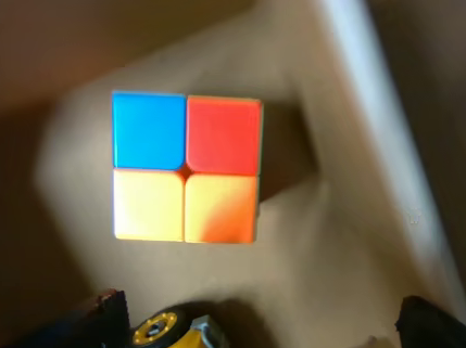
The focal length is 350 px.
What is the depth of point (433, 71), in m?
0.165
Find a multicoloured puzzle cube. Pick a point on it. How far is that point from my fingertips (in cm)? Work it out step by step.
Where the fingertips would meet: at (260, 320), depth ≈ 9.5 cm
Multicoloured puzzle cube: at (188, 138), depth ≈ 10.7 cm
Forward = object depth - fingertip depth = 10.7 - 9.5 = 1.2 cm
Right of the fingertips ≈ -2.2 cm
Down from the fingertips ≈ -5.1 cm
Straight-line distance = sqrt(forward^2 + right^2 + down^2) = sqrt(1.2^2 + (-2.2)^2 + (-5.1)^2) = 5.7 cm
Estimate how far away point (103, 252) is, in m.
0.176
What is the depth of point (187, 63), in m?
0.159
